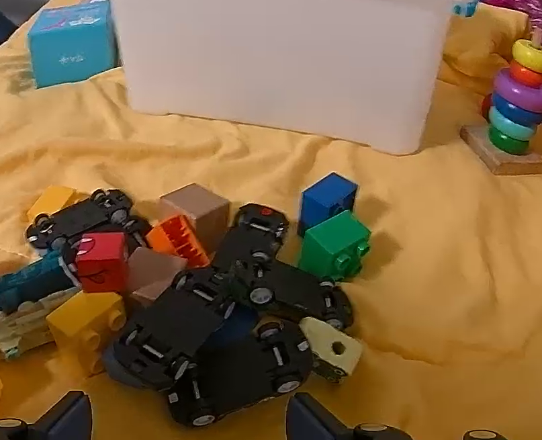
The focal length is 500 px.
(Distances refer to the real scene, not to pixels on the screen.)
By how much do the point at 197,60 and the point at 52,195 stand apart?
14.8cm

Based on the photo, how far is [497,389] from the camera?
21.2 cm

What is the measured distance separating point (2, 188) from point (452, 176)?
0.317 metres

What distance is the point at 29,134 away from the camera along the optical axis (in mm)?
366

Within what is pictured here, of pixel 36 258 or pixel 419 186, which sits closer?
pixel 36 258

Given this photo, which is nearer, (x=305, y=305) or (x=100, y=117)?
(x=305, y=305)

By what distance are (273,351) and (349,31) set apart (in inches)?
8.63

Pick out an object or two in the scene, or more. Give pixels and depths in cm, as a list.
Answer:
- single white bin (284, 35): 32.9 cm
- yellow cloth (465, 304): 25.3 cm

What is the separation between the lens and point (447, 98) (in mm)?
447

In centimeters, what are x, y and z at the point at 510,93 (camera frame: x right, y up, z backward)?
(18.7, 10.2, -34.9)

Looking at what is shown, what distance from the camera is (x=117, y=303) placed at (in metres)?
0.214

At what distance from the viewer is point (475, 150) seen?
385 mm

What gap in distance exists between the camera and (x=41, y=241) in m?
0.256

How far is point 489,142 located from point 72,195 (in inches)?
12.69

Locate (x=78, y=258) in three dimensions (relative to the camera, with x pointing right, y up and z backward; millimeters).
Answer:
(-83, -16, -206)

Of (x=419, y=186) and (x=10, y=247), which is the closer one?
(x=10, y=247)

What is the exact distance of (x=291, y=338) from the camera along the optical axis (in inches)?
7.98

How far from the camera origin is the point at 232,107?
379 mm
